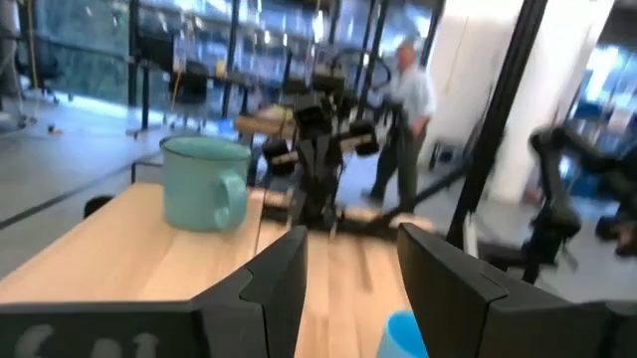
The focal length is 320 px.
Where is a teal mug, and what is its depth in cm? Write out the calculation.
Pixel: (206, 160)
Endpoints: (164, 183), (245, 183)
Size in pixels = 245 - 164 = 81 px
Real size ≈ 9.6 cm
Depth = focal length * real size / size in pixels = 320 * 9.6 / 81 = 37.9 cm
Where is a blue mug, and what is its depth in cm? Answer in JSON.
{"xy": [401, 342], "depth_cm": 40.2}
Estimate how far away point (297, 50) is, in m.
4.03
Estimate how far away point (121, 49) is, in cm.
381.1
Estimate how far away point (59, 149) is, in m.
2.96
